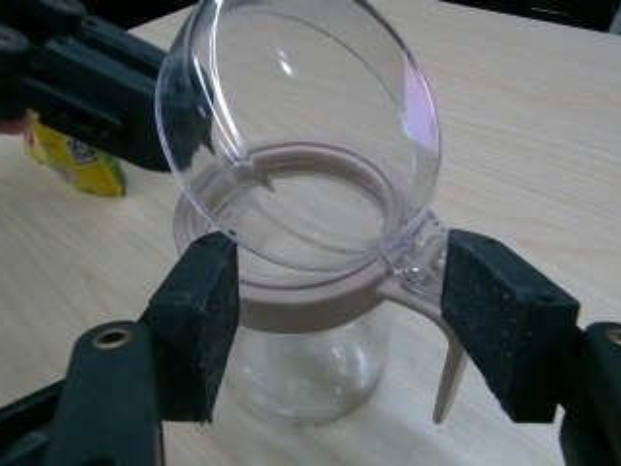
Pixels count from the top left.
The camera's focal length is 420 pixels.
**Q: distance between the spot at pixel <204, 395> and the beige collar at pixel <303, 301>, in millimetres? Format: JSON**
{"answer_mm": 54}

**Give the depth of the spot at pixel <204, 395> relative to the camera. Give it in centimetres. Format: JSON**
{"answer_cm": 6.8}

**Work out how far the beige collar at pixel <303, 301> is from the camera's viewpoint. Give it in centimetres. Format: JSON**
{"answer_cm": 11.9}

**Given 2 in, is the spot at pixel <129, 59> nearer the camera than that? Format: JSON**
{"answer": false}

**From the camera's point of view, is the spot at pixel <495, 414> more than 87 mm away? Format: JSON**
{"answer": true}

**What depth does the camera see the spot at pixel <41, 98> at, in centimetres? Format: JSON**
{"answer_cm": 9.7}

